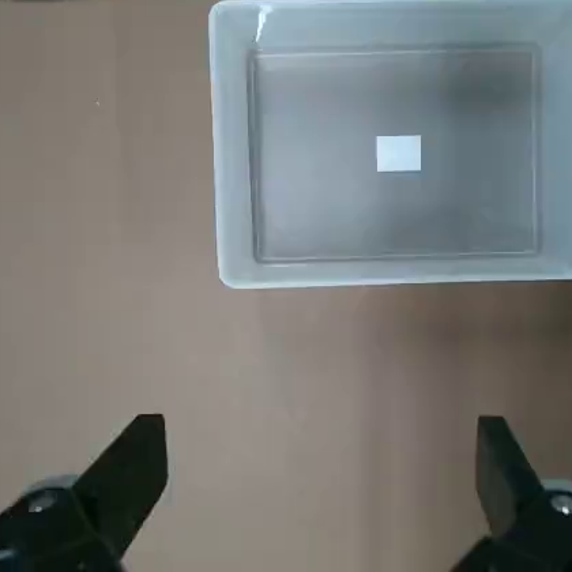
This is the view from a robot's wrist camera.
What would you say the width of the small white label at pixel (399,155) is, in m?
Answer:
0.045 m
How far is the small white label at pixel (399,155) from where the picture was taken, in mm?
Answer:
548 mm
